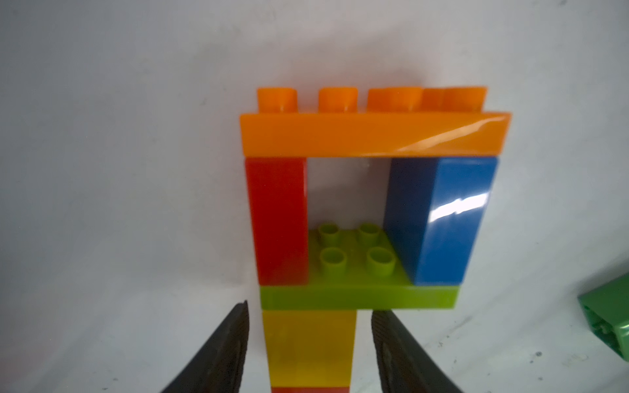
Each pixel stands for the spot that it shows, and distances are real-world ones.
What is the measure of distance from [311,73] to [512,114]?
0.241 feet

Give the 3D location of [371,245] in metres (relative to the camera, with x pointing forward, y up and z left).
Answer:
(0.082, -0.019, -0.022)

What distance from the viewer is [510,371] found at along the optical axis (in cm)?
13.3

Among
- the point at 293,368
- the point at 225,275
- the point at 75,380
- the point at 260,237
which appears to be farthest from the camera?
the point at 75,380

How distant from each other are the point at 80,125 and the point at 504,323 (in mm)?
211

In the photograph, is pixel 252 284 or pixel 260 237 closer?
pixel 260 237

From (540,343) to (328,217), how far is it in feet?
0.473

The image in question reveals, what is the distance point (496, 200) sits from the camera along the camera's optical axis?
9.2cm

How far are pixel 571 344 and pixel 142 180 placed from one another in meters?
0.233

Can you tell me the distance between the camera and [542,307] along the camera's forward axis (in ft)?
0.373

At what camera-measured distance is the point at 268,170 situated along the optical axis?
0.180 feet

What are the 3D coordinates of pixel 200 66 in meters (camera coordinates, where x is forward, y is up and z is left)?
(0.074, 0.039, 0.037)

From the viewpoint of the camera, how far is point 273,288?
2.66 inches

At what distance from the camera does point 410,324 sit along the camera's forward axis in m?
0.119

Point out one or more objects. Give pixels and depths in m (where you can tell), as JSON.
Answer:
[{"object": "lime plate", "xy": [357, 297], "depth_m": 0.069}, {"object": "orange top brick", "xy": [375, 135]}, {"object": "red side brick", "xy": [277, 220], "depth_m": 0.060}, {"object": "blue side brick", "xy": [449, 220], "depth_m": 0.061}, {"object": "yellow stem brick", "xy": [307, 343], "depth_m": 0.077}]

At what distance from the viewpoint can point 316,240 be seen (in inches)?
3.30

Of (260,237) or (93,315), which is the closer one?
(260,237)

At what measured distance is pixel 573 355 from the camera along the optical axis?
0.128 m
